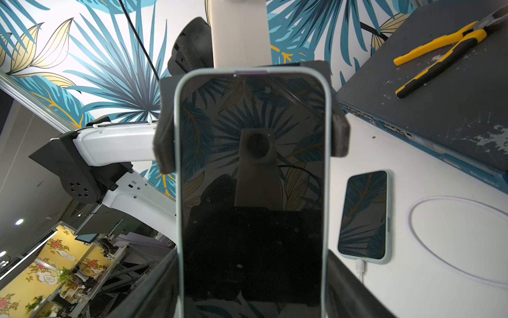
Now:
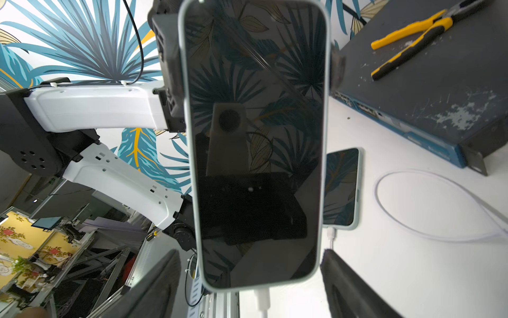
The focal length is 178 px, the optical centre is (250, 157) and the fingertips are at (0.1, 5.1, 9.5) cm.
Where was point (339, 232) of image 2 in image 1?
[369, 266]
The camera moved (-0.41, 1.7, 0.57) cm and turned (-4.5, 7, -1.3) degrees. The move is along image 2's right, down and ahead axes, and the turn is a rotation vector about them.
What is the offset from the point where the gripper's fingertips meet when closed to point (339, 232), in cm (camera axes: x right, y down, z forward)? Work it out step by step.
Same point in image 1: (369, 266)
Lens distortion: small, but non-square pixels can throw off triangulation
Estimated depth ~ 27.8 cm
Right of the camera ~ 13.9 cm
Down from the camera ~ 11.0 cm
Offset = (right, down, depth) - fingertips = (13.9, 11.0, 27.8) - (0.1, 5.1, 9.5) = (13.8, 5.9, 18.3) cm
Between the fingers? no
